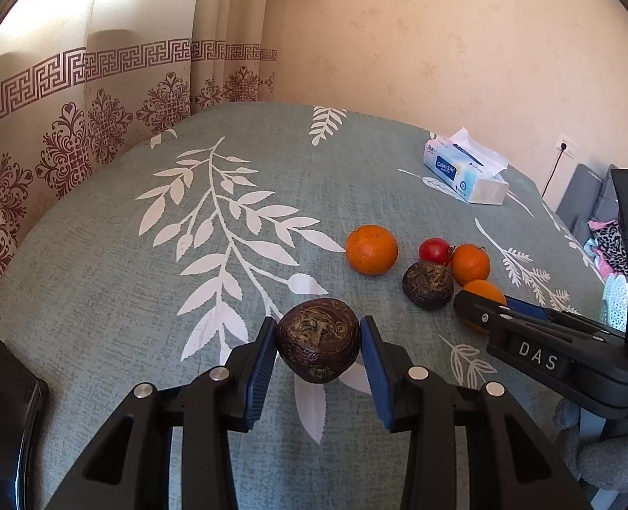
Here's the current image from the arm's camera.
the dark brown wrinkled fruit @ (318, 345) to the tablecloth @ (107, 274) straight line (cm):
16.6
the tablecloth @ (107, 274) distance from lens (cm):
15.3
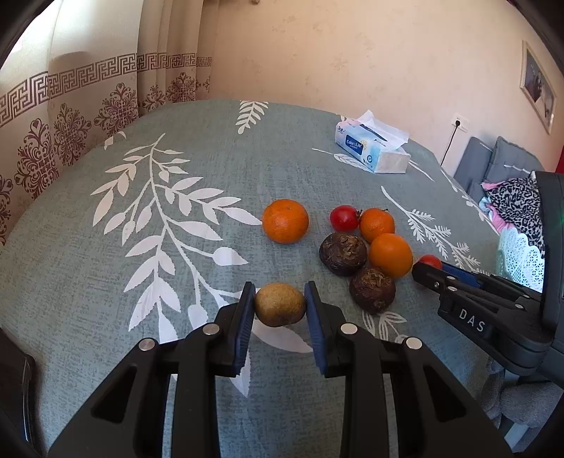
the surface at (216, 325) to the counter @ (176, 254) straight line (cm):
10.5
the surface at (117, 302) distance from lens (cm):
12.0
